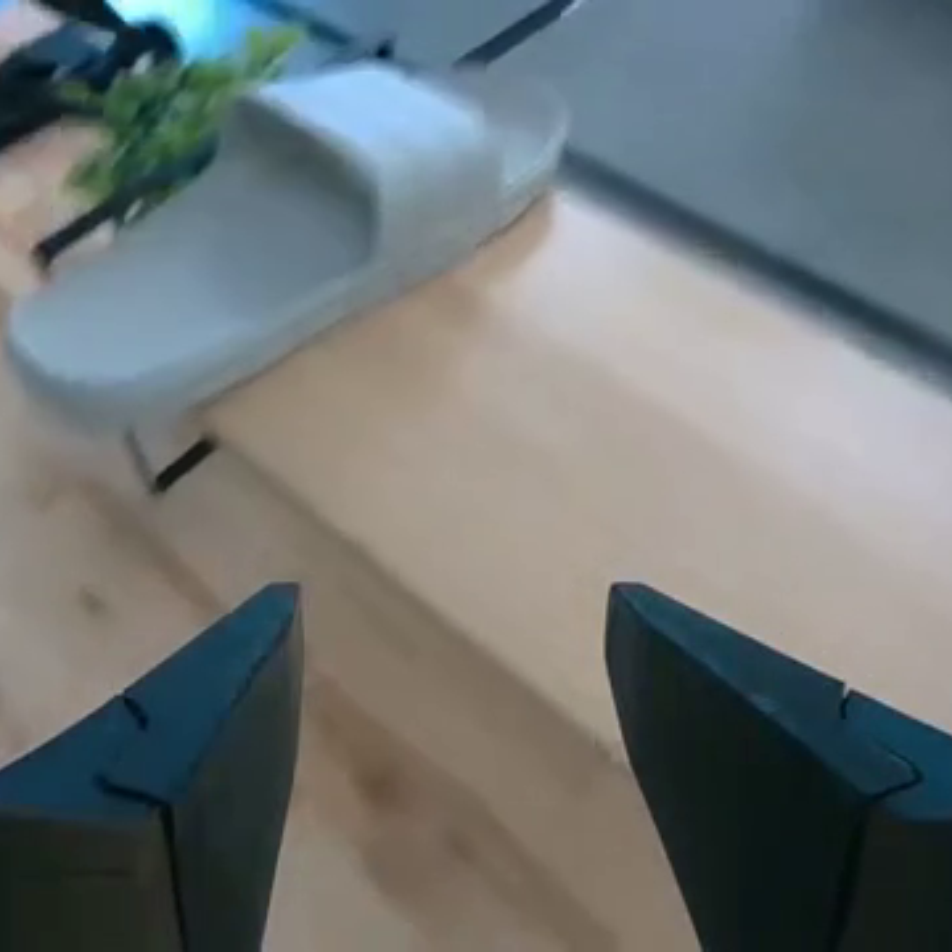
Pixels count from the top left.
Input: Operator check: the black leg located at (175, 464) left or right of TCP?
Output: left
Input: I need the offset from my fingertips to the green plant located at (175, 96) along my own left/right, up/down and forward/back axes. A rough figure will do.
Output: left: 129mm, up: 85mm and forward: 405mm
Input: what's the forward distance to the black leg located at (175, 464) from the fingertips along the gripper's axis
A rough figure will do.
Output: 374mm
